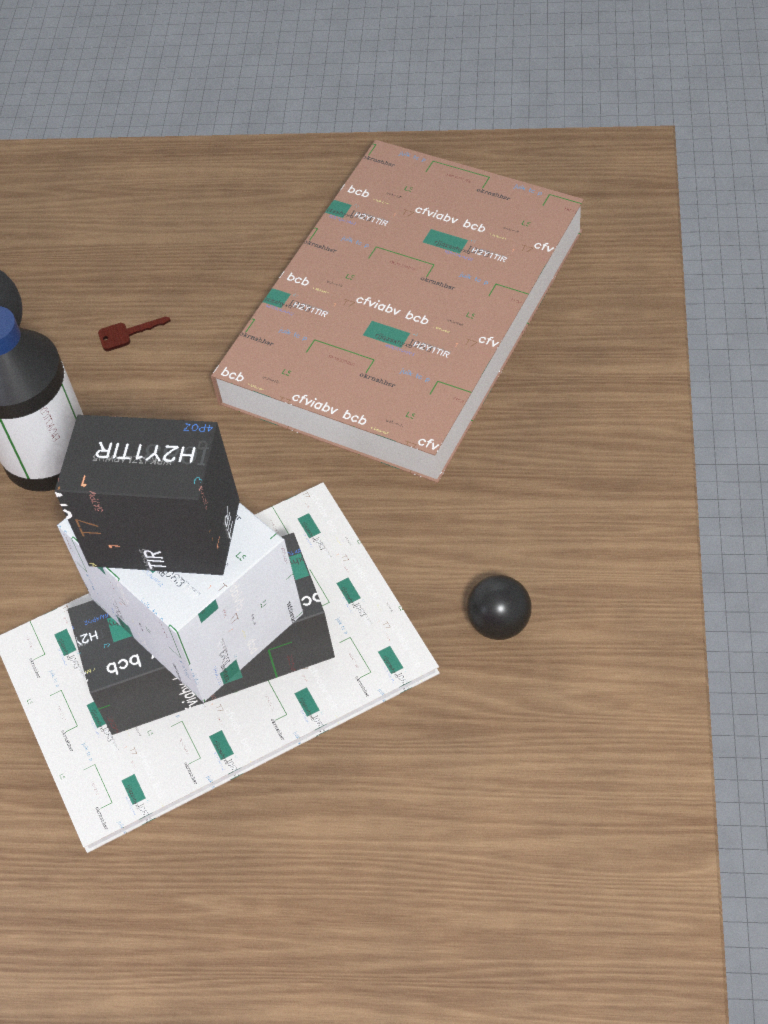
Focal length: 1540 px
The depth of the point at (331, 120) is 252 centimetres.
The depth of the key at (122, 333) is 111 centimetres.
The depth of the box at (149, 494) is 76 centimetres.
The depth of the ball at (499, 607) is 92 centimetres.
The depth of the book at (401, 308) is 106 centimetres.
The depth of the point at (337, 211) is 112 centimetres.
